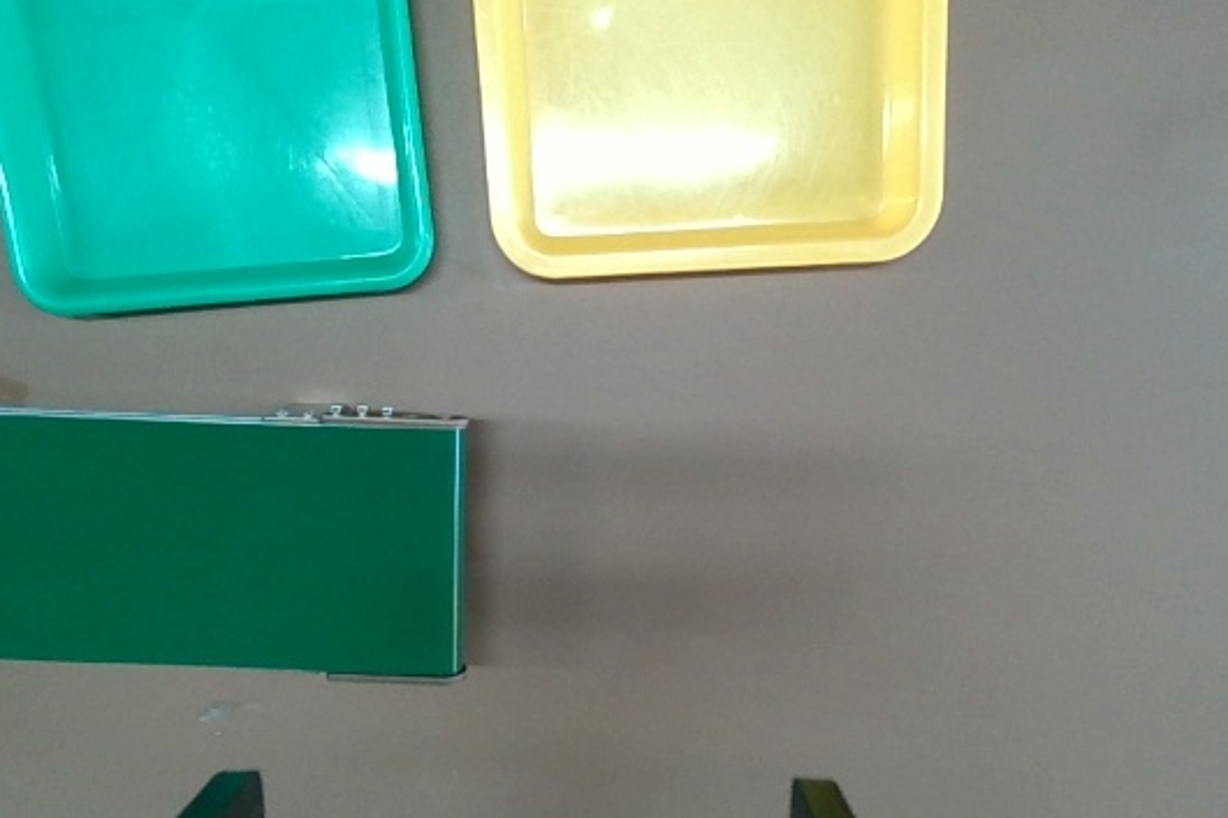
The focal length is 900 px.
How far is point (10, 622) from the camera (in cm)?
52.4
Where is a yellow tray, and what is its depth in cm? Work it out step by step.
Location: (714, 86)
Edge pixels: (483, 96), (941, 96)
Size in the image = 941 - 483 = 458 px
Actual size ≈ 26.3 cm
Distance = focal length · actual size / size in the image = 900 · 26.3 / 458 = 51.7 cm
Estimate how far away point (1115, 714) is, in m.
0.611
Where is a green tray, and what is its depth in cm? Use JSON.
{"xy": [195, 82], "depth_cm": 52.8}
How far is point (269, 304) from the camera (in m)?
0.555
